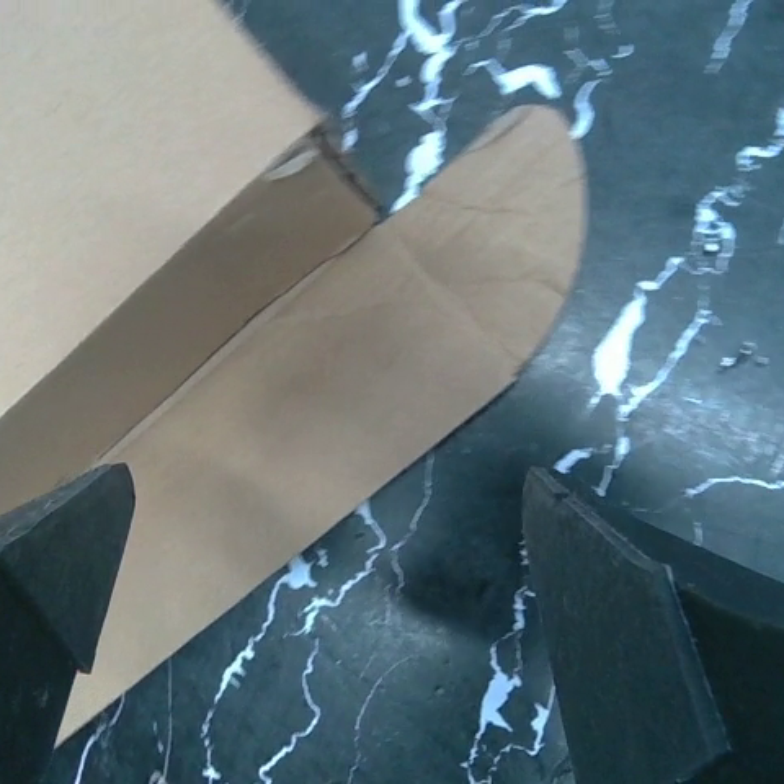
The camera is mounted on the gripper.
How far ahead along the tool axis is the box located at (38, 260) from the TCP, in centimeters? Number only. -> 4.2
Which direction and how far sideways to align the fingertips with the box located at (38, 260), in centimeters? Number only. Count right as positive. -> -6.2
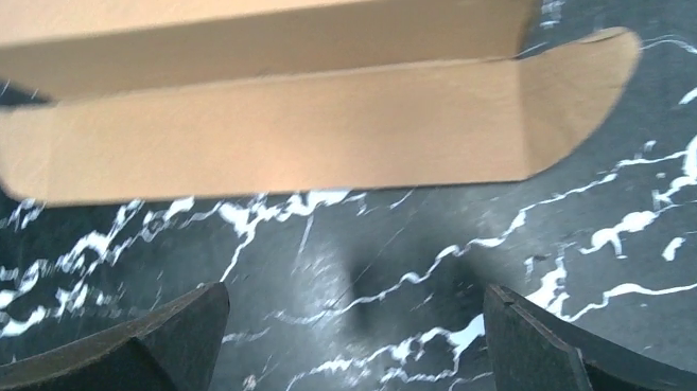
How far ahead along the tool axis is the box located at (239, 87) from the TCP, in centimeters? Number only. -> 13.5
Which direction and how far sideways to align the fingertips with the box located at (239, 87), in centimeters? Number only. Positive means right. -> -6.3
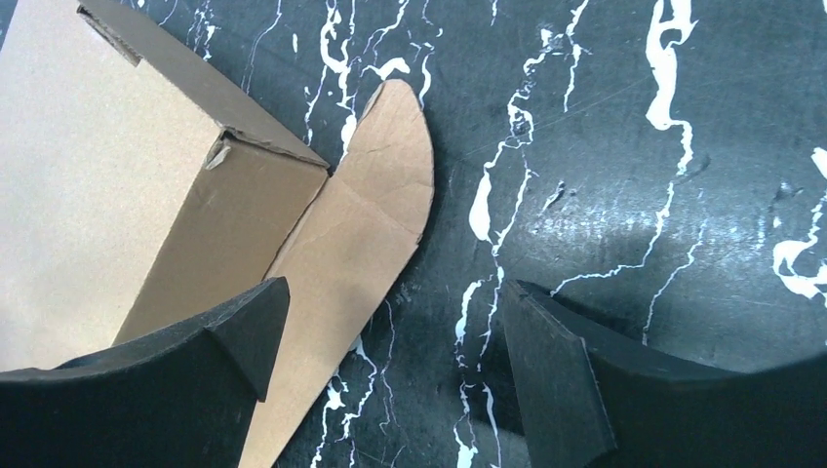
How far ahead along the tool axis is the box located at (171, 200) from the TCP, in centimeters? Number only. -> 2.8
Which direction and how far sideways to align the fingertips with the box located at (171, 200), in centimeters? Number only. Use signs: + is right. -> -8.0
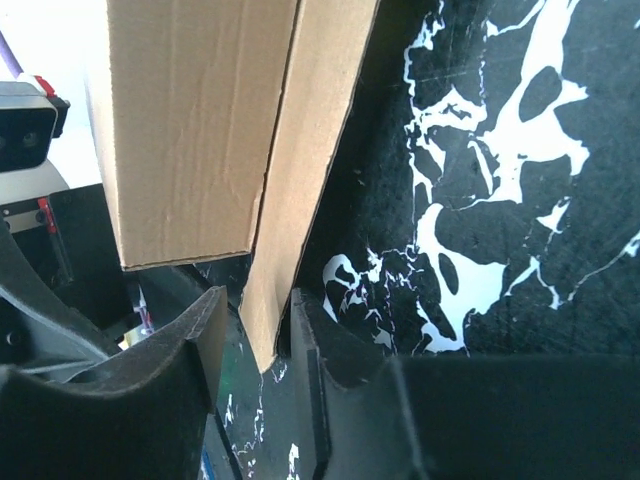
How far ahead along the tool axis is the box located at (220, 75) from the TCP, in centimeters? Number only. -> 4.6
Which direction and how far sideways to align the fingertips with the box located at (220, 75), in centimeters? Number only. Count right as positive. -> -1.0
